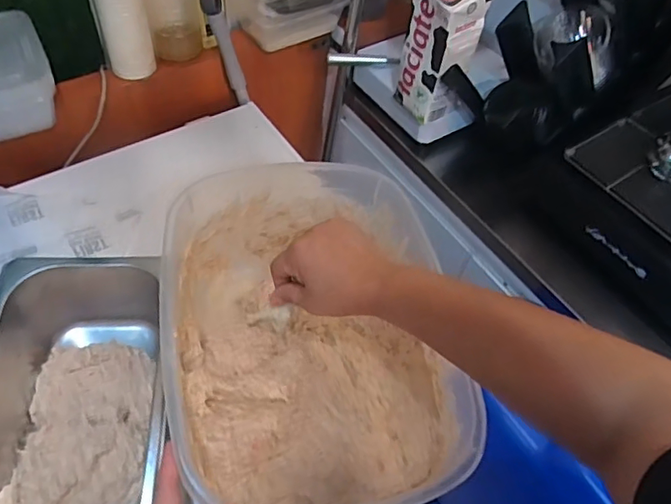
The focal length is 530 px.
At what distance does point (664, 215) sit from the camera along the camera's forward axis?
2.567 ft

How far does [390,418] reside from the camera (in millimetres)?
508

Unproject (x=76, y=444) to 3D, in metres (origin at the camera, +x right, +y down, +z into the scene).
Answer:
(-0.231, 0.171, 0.473)

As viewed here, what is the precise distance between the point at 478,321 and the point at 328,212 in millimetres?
293

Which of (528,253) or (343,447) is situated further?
(528,253)

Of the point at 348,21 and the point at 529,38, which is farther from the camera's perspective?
the point at 348,21

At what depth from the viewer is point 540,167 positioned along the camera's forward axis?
2.490ft

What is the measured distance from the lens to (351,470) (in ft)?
1.550

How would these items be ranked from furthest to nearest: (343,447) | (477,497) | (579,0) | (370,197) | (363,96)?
(363,96) → (477,497) → (579,0) → (370,197) → (343,447)

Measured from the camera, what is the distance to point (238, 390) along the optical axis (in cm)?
45.8

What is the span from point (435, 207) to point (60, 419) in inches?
24.98

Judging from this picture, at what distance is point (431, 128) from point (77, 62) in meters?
0.571

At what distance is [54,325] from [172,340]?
0.203 meters

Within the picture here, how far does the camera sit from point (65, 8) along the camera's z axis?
2.542ft

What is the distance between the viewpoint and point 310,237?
467 mm

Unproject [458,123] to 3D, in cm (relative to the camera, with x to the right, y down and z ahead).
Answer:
(19.8, -20.9, 86.8)

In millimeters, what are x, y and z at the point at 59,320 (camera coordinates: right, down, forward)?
(-299, 73, 572)

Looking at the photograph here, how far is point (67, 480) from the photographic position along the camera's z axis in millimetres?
454

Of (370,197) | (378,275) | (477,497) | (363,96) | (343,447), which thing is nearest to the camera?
(378,275)

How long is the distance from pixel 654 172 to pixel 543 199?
15.7 cm

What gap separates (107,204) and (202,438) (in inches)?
15.14

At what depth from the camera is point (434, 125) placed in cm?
82.8

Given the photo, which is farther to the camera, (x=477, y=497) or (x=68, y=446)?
(x=477, y=497)
